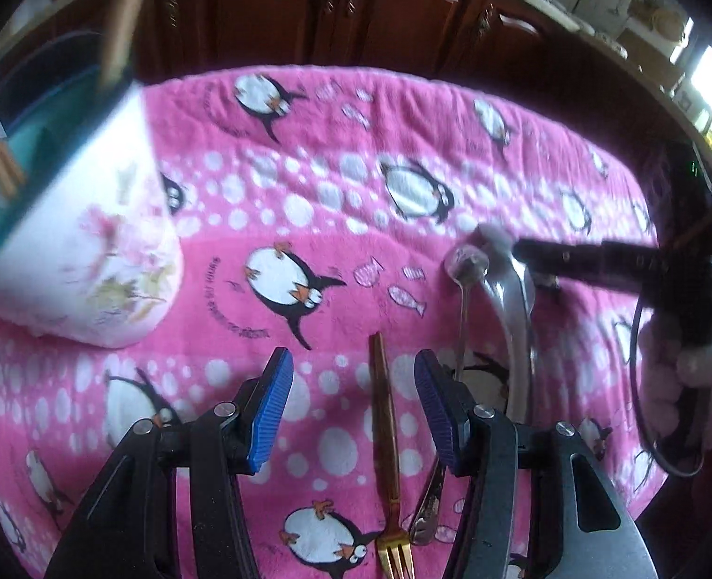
Relative to the camera, the point at (535, 322) sits at a depth of 17.3 cm.
Between the point at (441, 132) and the point at (368, 367), the one that lies farther from the camera is the point at (441, 132).
The depth of the point at (257, 523) is 9.8 cm.
